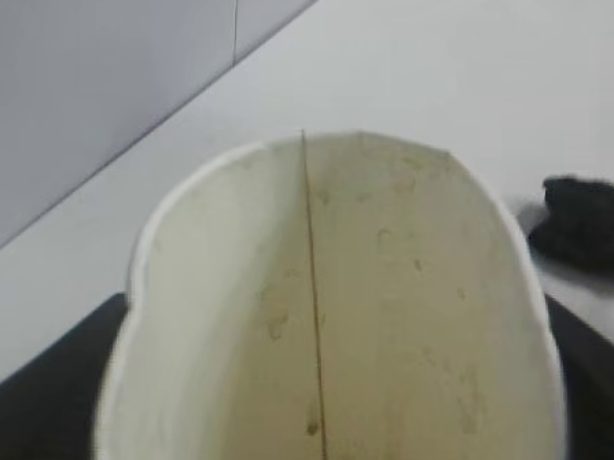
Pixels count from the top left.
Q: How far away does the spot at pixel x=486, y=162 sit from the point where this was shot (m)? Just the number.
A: 0.533
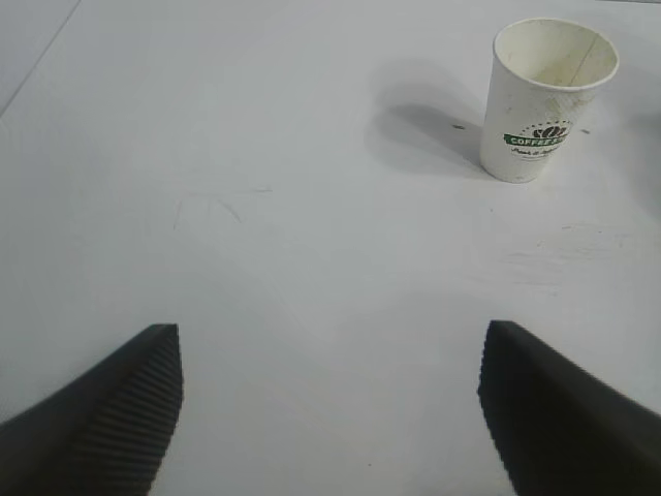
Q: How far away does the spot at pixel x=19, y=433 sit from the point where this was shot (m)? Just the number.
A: 0.076
